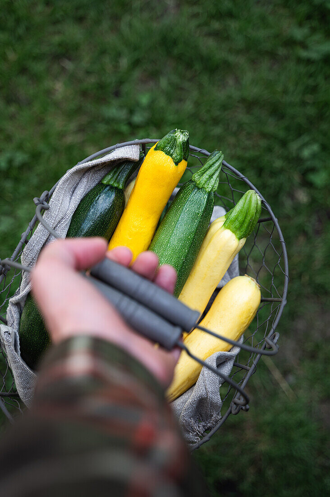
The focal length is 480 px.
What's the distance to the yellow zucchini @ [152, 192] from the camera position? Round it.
48 centimeters.
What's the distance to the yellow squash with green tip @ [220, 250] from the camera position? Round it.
49 centimeters.
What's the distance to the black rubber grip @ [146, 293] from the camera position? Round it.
36 centimeters.
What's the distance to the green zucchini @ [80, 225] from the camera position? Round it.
49 centimeters.
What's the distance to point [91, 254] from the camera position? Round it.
37 centimeters.
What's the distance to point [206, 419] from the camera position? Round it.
47 centimeters.
